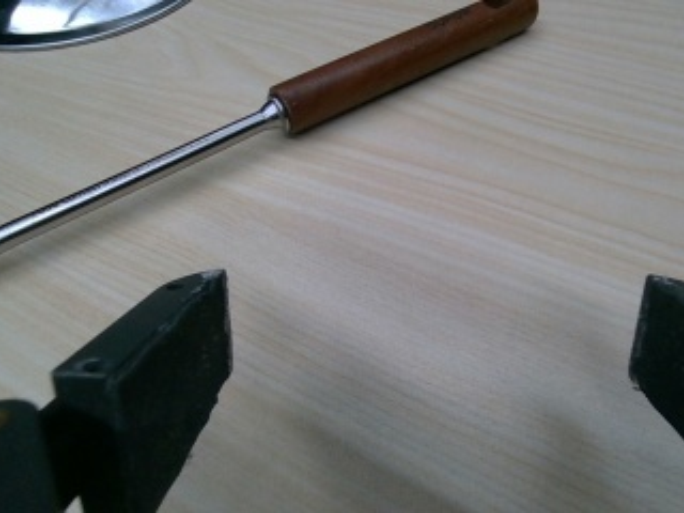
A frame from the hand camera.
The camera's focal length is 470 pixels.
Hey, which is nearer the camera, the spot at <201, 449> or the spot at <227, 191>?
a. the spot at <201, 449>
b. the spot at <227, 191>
a
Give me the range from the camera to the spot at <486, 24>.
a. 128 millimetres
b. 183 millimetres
b
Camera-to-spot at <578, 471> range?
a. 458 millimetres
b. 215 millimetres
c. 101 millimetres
c
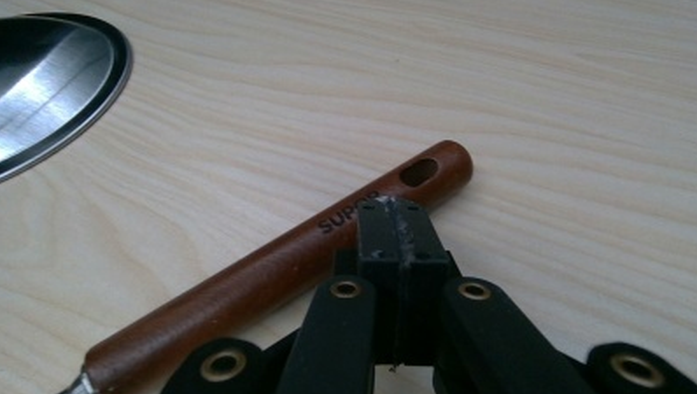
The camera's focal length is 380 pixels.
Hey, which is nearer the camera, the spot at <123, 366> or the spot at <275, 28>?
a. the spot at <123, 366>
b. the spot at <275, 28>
a
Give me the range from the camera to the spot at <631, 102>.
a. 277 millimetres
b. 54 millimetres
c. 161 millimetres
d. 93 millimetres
c
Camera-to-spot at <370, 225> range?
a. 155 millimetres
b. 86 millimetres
b
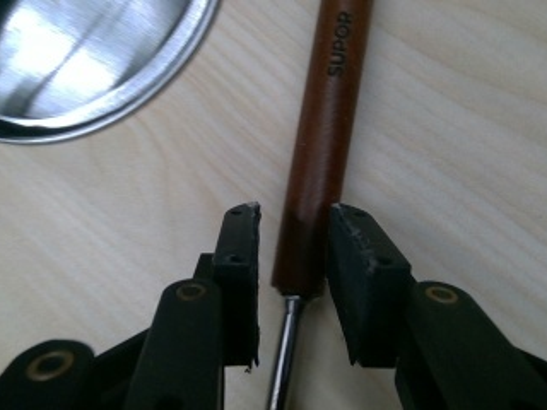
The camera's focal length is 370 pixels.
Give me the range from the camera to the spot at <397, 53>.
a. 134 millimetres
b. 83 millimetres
a
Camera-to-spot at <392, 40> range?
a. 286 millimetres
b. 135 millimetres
b
